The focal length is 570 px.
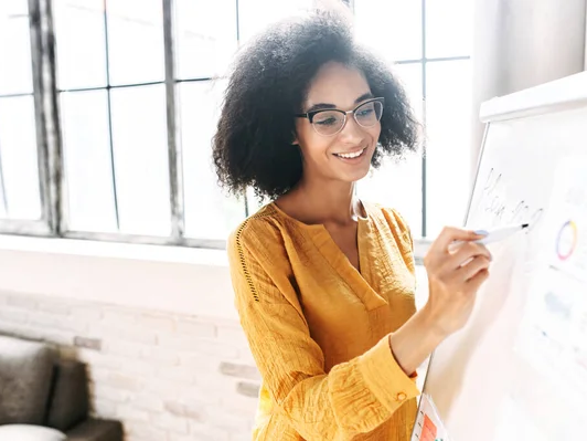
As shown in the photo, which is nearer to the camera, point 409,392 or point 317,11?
point 409,392

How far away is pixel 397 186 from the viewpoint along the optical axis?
6.93 feet

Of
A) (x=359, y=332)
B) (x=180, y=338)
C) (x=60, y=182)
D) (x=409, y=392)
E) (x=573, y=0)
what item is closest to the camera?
(x=409, y=392)

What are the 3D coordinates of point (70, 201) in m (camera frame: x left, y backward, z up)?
(1.11, -2.86, 0.09)

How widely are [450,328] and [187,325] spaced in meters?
1.59

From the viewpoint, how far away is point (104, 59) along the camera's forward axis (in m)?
2.70

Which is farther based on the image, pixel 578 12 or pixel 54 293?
pixel 54 293

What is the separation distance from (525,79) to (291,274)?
0.85 meters

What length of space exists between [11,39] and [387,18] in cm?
197

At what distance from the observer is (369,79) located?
128 cm

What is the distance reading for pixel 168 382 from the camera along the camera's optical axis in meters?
2.30

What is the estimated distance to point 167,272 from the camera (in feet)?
7.22

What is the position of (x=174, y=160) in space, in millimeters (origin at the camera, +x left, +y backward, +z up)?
(516, -2506, 259)

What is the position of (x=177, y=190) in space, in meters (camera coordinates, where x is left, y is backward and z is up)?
(0.51, -2.51, 0.13)

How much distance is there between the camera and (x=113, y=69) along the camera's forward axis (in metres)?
2.68

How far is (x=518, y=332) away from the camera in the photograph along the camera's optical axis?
660mm

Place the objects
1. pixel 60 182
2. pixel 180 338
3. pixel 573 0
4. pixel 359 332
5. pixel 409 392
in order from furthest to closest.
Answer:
pixel 60 182, pixel 180 338, pixel 573 0, pixel 359 332, pixel 409 392

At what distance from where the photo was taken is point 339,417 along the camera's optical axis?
0.87m

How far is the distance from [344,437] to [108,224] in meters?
2.16

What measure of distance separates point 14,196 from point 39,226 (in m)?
0.30

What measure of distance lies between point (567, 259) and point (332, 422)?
470 mm

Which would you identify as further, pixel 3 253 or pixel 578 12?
pixel 3 253

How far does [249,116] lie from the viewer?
121cm
